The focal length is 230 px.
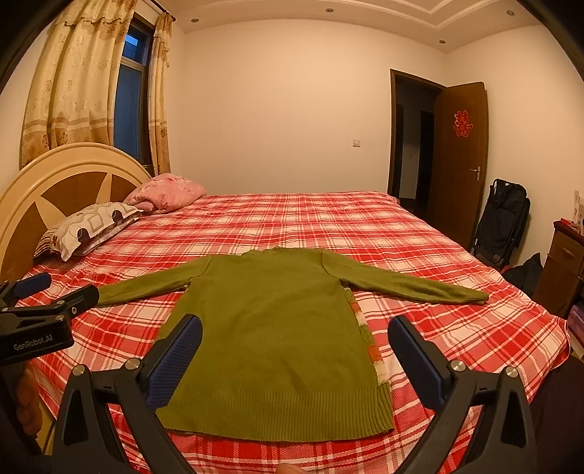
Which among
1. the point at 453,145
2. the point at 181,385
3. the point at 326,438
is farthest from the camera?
the point at 453,145

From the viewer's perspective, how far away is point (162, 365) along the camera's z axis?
0.07m

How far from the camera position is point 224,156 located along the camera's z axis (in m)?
2.13

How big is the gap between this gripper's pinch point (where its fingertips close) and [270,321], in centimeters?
29.4

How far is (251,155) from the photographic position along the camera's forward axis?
2.16 meters

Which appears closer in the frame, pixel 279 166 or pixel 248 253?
pixel 248 253

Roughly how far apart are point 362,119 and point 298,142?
2.537ft

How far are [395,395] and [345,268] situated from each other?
368 mm

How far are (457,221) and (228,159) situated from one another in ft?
8.83

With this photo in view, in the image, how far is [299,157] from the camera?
221.7cm

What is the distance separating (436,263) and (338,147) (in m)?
1.97

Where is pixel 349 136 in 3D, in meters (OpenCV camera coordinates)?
(0.600, -1.240, 2.157)

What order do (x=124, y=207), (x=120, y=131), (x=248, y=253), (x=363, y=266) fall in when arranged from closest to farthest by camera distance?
(x=363, y=266) → (x=248, y=253) → (x=124, y=207) → (x=120, y=131)

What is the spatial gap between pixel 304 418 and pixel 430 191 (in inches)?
126.42

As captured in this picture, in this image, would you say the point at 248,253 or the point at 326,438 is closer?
the point at 326,438

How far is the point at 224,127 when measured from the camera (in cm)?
200.3

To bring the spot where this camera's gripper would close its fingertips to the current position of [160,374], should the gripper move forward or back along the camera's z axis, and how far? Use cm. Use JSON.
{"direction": "back", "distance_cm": 6.2}

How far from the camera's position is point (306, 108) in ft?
6.58

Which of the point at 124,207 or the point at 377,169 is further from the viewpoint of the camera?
the point at 377,169

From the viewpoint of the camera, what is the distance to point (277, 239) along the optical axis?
31.15 inches

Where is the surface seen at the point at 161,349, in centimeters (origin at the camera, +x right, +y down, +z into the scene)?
(-5.7, 4.3, 7.8)

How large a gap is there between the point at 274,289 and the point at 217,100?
7.465 feet

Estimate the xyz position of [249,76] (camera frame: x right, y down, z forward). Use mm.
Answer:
(-463, -1827, 1789)

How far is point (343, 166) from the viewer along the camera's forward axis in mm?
2290

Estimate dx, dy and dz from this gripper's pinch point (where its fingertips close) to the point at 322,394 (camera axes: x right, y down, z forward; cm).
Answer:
(3.8, 16.4, 13.5)

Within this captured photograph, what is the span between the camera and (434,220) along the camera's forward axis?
2.58m

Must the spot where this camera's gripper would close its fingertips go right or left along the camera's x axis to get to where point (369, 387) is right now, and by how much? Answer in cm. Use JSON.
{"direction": "right", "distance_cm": 10.7}
